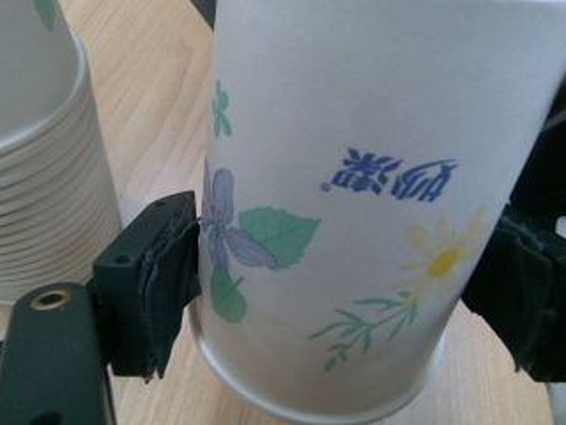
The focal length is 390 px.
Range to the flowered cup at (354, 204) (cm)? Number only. 5.9
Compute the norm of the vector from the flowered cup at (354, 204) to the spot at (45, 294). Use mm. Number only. 55
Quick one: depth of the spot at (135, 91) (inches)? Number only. 9.6
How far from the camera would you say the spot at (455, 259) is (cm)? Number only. 6.9
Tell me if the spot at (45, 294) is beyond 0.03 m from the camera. yes
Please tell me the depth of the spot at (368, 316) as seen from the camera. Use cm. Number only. 7.1
